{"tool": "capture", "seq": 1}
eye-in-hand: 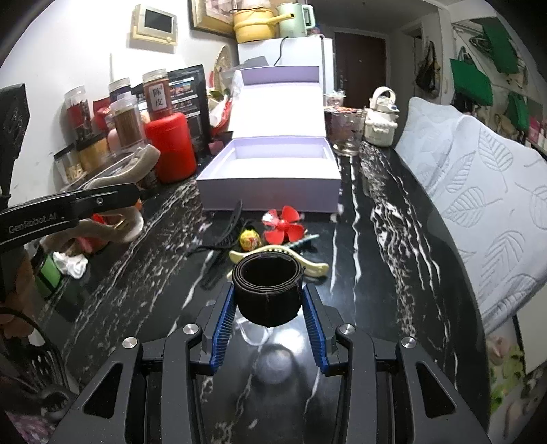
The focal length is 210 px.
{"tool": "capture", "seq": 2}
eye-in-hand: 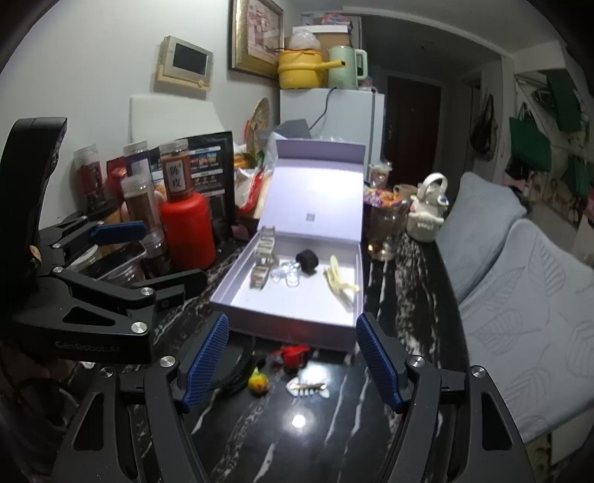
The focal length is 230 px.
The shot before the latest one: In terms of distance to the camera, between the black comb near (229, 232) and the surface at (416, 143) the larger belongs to the surface at (416, 143).
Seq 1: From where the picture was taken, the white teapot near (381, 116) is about 19 in away.
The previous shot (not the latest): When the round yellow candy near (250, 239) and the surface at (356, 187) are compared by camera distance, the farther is the surface at (356, 187).
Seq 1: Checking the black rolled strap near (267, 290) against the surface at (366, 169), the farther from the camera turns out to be the surface at (366, 169).
